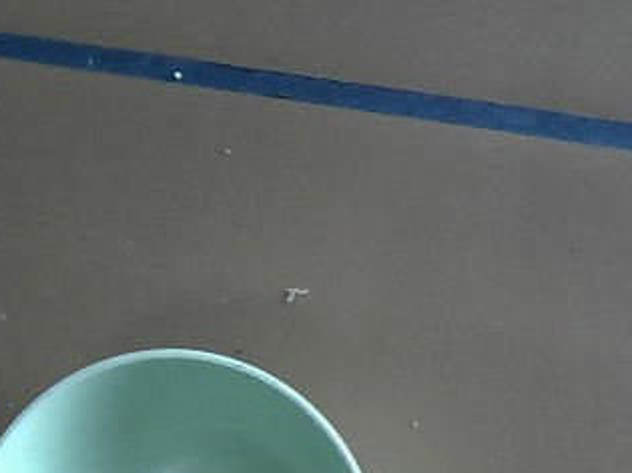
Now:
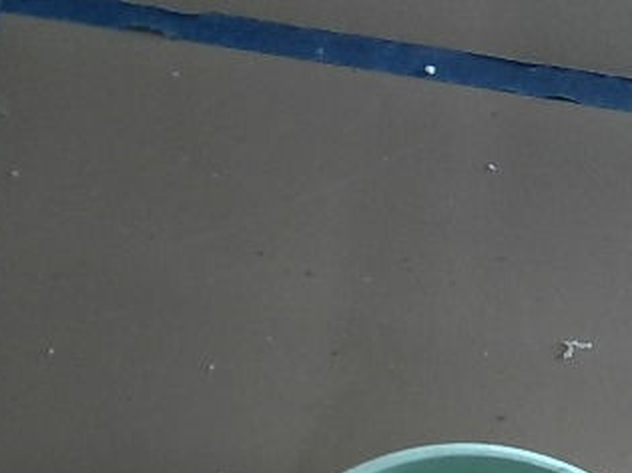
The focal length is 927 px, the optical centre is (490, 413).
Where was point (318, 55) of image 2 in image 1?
[88, 65]
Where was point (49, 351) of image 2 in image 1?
out of view
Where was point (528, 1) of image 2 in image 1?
[254, 20]
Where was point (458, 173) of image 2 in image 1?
[201, 156]
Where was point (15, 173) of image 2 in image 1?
out of view
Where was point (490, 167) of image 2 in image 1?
[226, 151]
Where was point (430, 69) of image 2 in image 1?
[177, 74]
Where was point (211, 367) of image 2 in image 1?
[2, 318]
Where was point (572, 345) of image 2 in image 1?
[293, 292]
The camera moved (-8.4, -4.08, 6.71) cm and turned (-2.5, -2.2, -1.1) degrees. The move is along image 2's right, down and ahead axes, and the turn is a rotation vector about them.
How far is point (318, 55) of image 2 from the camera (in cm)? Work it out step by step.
Same point in image 1: (88, 65)
Lens distortion: small
Without the rotation = (88, 65) rotated by (2.5, 2.2, 1.1) degrees = (130, 17)
Shift in x = 130 - 318 = -188 px
Pixels from centre = 130 - 490 = -360 px
Depth = (focal length * move right - pixels from centre * move ahead) / shift = (927 * (-8.4) - (-360) * 6.71) / (-188) = (-7786.8 - (-2415.6)) / (-188) = -5371.2 / (-188) = 28.6 cm
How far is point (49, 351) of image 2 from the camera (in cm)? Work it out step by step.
Same point in image 1: out of view, so can't triangulate
Estimated depth: about 29.7 cm
